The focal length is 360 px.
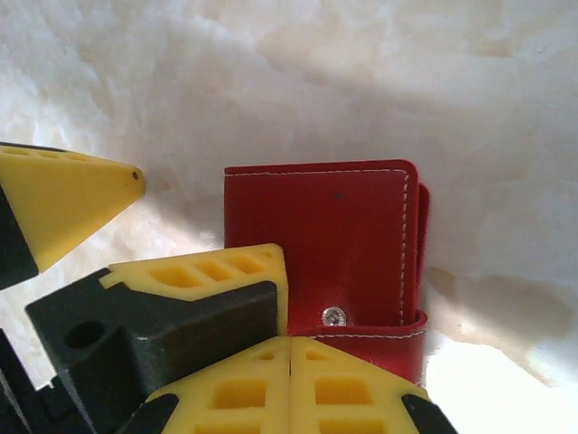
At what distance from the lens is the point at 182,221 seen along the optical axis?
171mm

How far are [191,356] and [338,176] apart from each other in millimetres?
69

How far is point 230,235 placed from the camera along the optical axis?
135mm

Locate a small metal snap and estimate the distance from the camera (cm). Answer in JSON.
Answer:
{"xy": [334, 316], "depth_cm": 11.7}

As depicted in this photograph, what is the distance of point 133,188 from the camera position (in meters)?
0.18

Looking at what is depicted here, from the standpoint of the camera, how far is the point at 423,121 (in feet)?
0.36

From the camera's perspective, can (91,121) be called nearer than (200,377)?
No

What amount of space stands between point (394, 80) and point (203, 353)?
9.8cm

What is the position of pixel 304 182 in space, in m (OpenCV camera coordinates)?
(0.005, -0.013, 0.118)

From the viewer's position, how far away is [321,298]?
11.9 cm

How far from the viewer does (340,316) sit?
4.58 inches

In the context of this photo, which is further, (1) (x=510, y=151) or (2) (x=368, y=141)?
(2) (x=368, y=141)

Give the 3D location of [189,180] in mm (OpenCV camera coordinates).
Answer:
(-47, -19, 166)

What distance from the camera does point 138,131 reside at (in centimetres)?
18.1

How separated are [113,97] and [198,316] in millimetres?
165

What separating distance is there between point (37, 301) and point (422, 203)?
0.10 m

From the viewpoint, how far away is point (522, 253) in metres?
0.10

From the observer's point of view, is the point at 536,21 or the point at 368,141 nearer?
the point at 536,21
